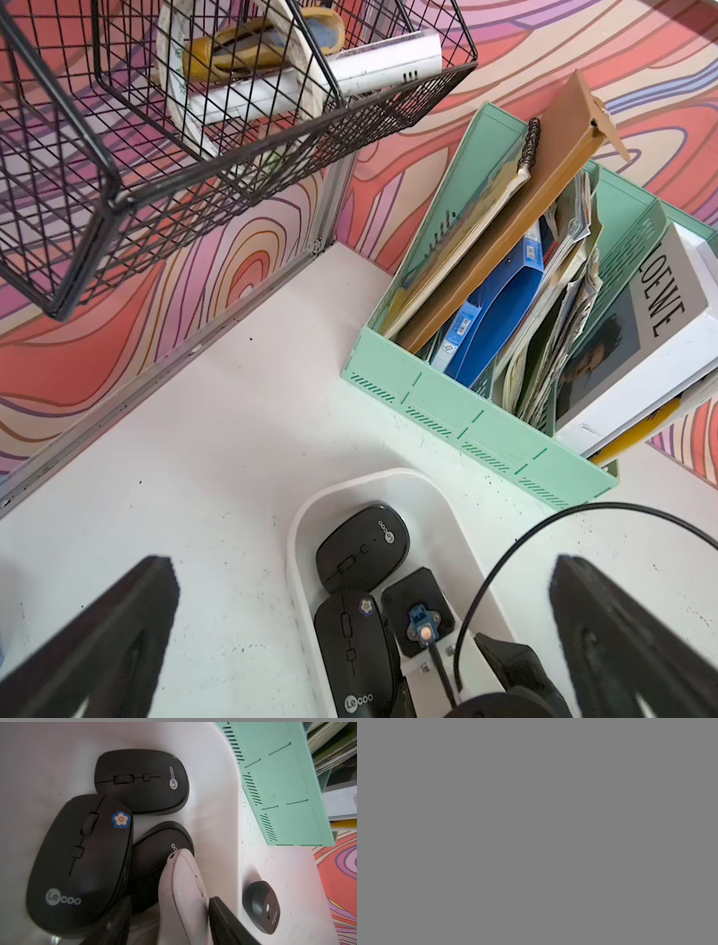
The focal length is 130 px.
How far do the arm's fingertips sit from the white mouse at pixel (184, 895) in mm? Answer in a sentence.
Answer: The white mouse at pixel (184, 895) is located 23 mm from the end effector's fingertips.
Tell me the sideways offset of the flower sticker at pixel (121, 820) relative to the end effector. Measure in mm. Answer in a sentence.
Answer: The lateral offset of the flower sticker at pixel (121, 820) from the gripper fingertips is 38 mm left.
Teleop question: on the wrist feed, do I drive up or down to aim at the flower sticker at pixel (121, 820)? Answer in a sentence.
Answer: Aiming the end effector at the flower sticker at pixel (121, 820) requires, in the camera image, a move up.
